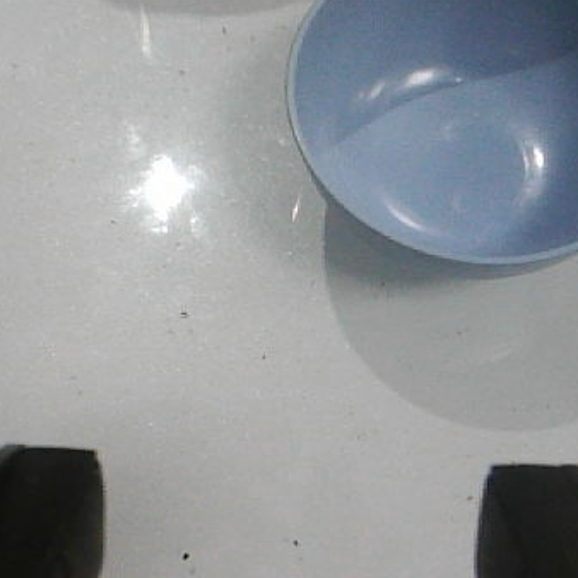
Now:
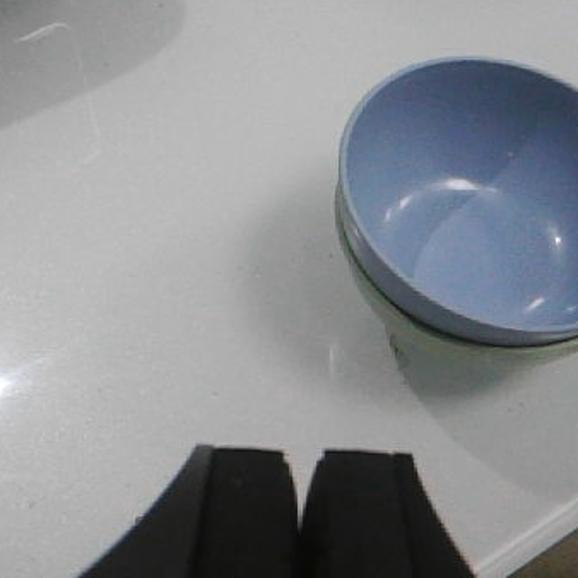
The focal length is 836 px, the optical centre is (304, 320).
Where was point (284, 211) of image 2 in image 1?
out of view
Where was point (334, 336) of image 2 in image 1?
out of view
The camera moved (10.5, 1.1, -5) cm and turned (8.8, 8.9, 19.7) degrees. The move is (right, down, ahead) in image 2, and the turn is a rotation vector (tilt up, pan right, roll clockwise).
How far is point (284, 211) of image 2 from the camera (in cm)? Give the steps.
In image 1: out of view, so can't triangulate
Depth by eye ≈ 41.1 cm
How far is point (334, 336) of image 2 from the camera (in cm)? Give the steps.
In image 1: out of view, so can't triangulate
Depth by eye ≈ 37.7 cm
